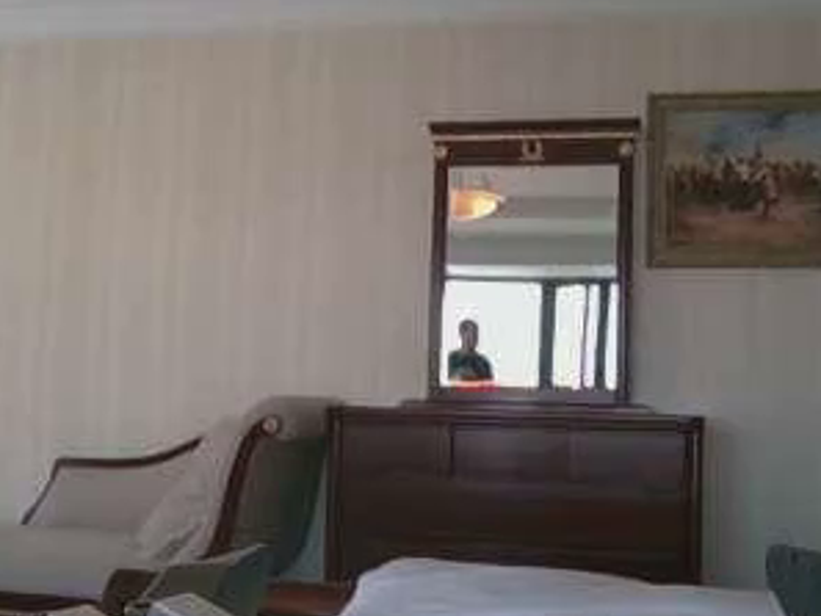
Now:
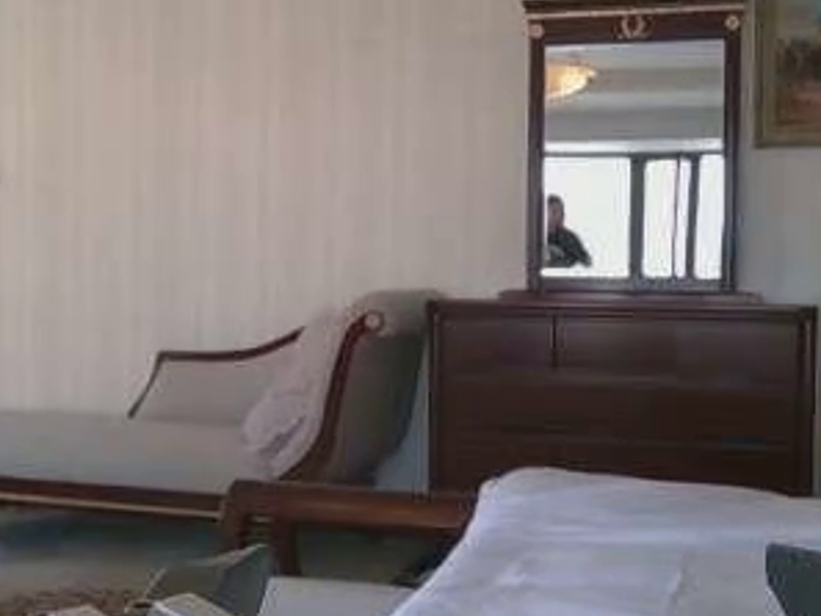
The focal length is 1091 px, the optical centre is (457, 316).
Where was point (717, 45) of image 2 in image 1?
[611, 171]
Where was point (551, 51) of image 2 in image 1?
[455, 172]
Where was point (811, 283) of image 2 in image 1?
[699, 395]
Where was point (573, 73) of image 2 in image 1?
[482, 199]
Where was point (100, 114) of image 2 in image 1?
[11, 220]
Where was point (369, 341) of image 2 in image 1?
[267, 445]
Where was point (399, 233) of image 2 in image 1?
[304, 343]
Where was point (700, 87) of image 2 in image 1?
[595, 216]
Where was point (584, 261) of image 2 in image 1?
[484, 372]
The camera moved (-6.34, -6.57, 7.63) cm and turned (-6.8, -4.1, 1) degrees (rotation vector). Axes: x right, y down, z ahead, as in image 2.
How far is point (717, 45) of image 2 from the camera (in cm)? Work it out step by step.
Same point in image 1: (611, 171)
Lens distortion: small
With the camera's turn undone = (611, 171) rotated by (6.8, 4.1, -1) degrees = (692, 30)
Disparity in x = 692 - 717 = -25 px
Pixels from centre = 692 - 457 = 235 px
Depth = (focal length × move right - pixels from centre × move ahead) / disparity = (1091 × (-6.34) - 235 × 7.63) / (-25) = (-6916.94 - 1793.05) / (-25) = -8709.99 / (-25) = 348.4 cm
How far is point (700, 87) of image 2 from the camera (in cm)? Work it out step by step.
Same point in image 1: (595, 216)
Lens distortion: small
With the camera's turn undone = (595, 216) rotated by (6.8, 4.1, -1) degrees = (676, 78)
Disparity in x = 676 - 700 = -24 px
Pixels from centre = 676 - 457 = 219 px
Depth = (focal length × move right - pixels from centre × move ahead) / disparity = (1091 × (-6.34) - 219 × 7.63) / (-24) = (-6916.94 - 1670.97) / (-24) = -8587.91 / (-24) = 357.8 cm
